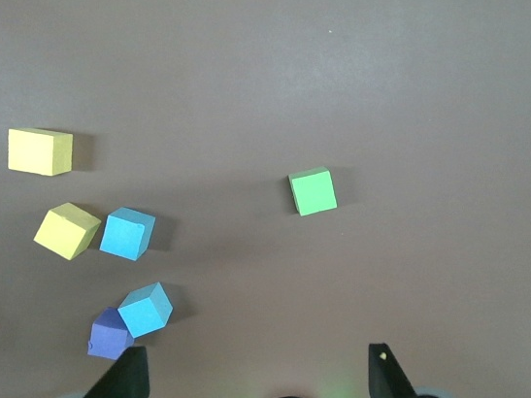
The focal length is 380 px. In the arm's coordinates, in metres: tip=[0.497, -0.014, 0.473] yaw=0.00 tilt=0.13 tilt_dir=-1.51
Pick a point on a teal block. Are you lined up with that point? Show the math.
Teal block: at (313, 184)
Where the gripper would land: (272, 180)
Offset right in the image ≈ 0.063 m
Offset up in the image ≈ 0.000 m
Image right, in the arm's axes = (cos(yaw), sin(yaw)) = (cos(0.00), sin(0.00)) = (1.000, 0.000)
Image up, in the arm's axes = (-sin(yaw), cos(yaw)) = (0.000, 1.000)
Move = offset right * image right + offset up * image up = 0.063 * (1.000, 0.000) + 0.000 * (0.000, 1.000) = (0.063, 0.000) m
New position = tip + move = (0.497, -0.014) + (0.063, 0.000) = (0.560, -0.014) m
Length of the move = sqrt(0.063^2 + 0.000^2) = 0.063 m
Lined up (within 0.02 m)? 0.063 >= 0.02, so no
